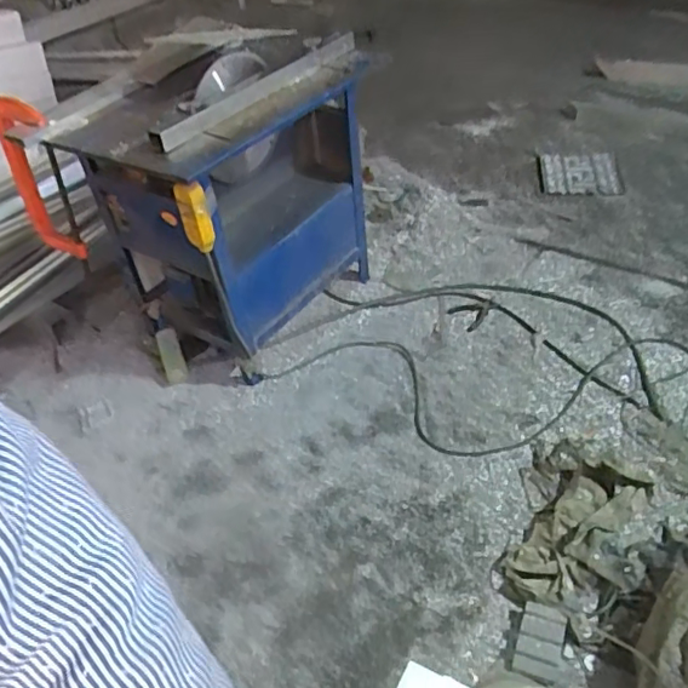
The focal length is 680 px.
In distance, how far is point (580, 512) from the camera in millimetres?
1302

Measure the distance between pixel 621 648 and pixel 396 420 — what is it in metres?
0.62

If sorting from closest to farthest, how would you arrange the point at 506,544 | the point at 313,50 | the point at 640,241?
the point at 506,544 → the point at 313,50 → the point at 640,241

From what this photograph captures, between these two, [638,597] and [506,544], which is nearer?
[638,597]

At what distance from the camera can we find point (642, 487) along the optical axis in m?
1.32

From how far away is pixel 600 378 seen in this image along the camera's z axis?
5.114 feet

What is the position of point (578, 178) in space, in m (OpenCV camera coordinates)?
(0.708, -0.499, 2.050)

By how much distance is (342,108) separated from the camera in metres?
1.49

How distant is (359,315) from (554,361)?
50.4cm

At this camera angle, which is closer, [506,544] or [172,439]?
[506,544]

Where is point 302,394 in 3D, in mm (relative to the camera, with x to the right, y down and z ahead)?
(-100, 120, 1627)

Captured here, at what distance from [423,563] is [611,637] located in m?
0.34

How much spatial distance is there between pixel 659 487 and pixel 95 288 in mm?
1382

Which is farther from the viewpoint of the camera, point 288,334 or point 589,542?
point 288,334

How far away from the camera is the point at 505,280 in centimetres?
180.6

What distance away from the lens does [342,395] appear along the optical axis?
160.7 cm

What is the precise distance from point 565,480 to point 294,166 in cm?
93.3

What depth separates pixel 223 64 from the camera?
138.7 centimetres

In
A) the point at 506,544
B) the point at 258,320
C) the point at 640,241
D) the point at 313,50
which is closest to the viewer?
the point at 506,544

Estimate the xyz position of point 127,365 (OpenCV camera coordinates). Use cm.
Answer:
(-54.8, 5.4, 172.2)

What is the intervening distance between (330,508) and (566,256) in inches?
37.91

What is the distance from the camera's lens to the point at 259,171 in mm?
1596

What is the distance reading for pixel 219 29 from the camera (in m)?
1.45
